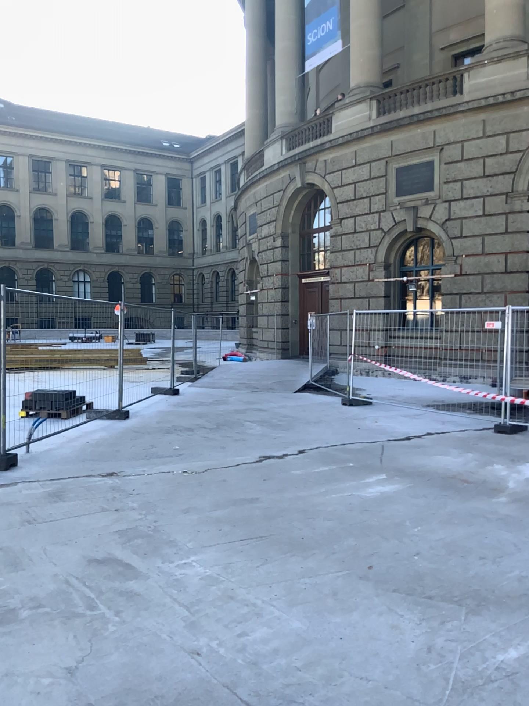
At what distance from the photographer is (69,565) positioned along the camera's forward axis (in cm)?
368

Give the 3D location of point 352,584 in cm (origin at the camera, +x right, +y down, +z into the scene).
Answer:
(54, 144, 348)

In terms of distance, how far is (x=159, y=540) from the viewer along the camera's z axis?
4.14 metres

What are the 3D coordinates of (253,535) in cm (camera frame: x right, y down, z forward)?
(-7, 141, 428)

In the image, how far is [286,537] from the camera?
4242 mm

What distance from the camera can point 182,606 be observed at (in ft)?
10.4

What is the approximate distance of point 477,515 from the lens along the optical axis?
4719 mm

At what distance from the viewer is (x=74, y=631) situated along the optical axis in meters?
2.90

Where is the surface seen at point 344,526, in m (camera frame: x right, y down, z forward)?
(0.63, 1.41, 4.49)

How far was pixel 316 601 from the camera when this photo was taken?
327 cm

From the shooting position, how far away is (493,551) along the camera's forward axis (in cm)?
400

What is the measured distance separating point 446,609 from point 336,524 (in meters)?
1.42

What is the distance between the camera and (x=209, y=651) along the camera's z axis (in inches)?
108

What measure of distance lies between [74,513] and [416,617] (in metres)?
2.82
